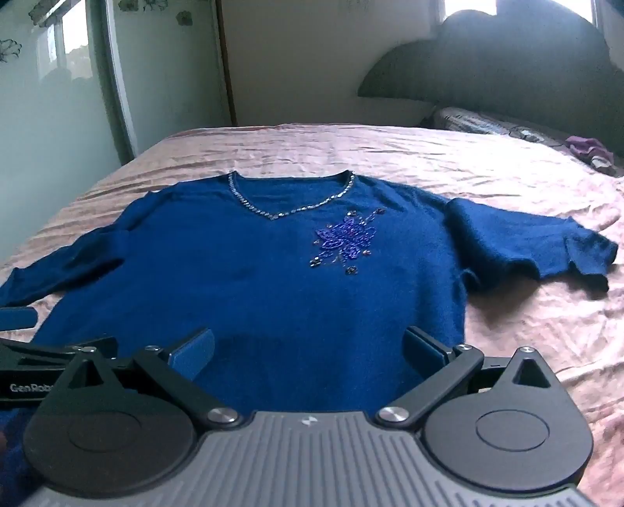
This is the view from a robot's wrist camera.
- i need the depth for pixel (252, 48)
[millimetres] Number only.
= 1248
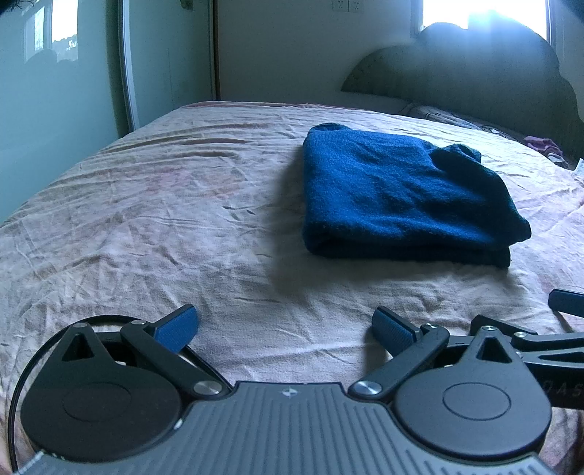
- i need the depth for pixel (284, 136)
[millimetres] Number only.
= 402
